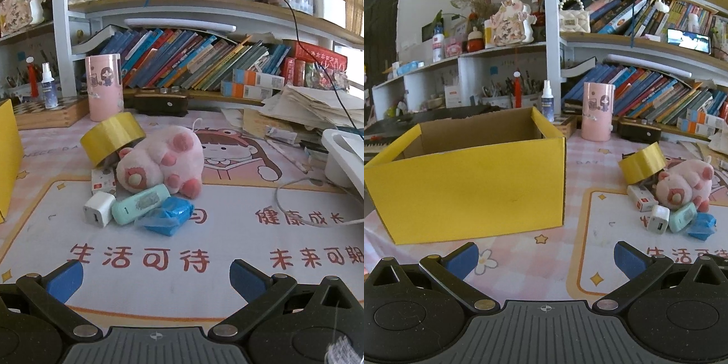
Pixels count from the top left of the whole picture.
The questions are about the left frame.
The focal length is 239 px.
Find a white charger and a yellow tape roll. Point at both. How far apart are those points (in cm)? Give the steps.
White charger: at (99, 209), depth ≈ 23.4 cm
Yellow tape roll: at (113, 138), depth ≈ 28.8 cm
Gap across the image ≈ 8.8 cm
Depth gap = 28.8 − 23.4 = 5.4 cm
Straight-line distance = √(gap across the image² + depth gap²) = √(8.8² + 5.4²) = 10.3 cm
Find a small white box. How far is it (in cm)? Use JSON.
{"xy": [103, 182], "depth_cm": 29.2}
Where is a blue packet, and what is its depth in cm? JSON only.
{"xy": [169, 215], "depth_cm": 22.6}
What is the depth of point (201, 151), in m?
0.269
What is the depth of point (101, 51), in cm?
59.9
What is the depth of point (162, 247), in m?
0.226
